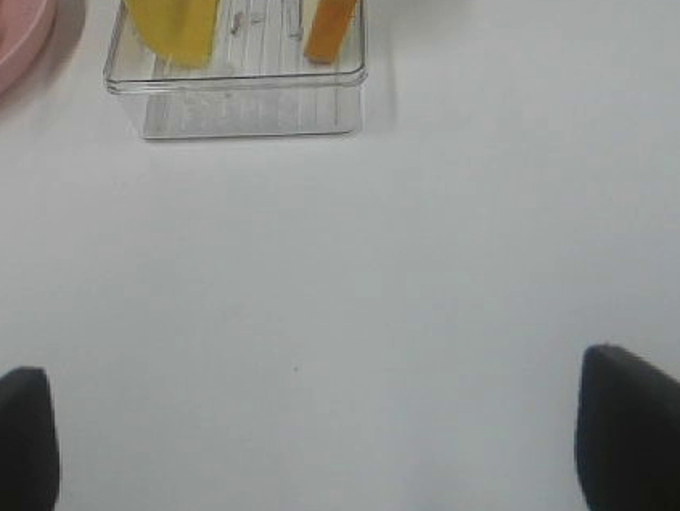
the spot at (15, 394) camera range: 10.5 centimetres
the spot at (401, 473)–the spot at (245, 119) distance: 19.7 centimetres
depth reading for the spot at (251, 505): 33.5 centimetres
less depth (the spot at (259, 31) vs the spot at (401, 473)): The spot at (401, 473)
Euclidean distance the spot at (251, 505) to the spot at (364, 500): 4.6 centimetres
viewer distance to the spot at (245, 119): 42.4 centimetres
